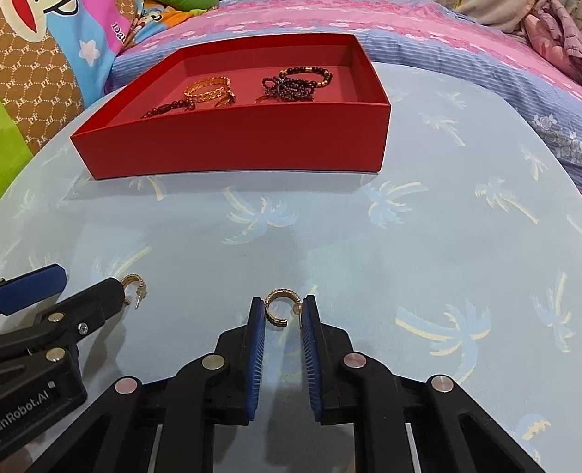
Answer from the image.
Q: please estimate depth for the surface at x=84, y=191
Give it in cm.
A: 20.3 cm
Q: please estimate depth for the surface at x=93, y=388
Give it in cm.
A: 10.4 cm
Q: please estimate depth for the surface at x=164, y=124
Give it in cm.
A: 16.2 cm
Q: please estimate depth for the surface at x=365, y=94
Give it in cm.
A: 22.3 cm
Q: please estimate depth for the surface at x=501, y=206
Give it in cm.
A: 15.7 cm
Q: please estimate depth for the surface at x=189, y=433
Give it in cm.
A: 4.7 cm
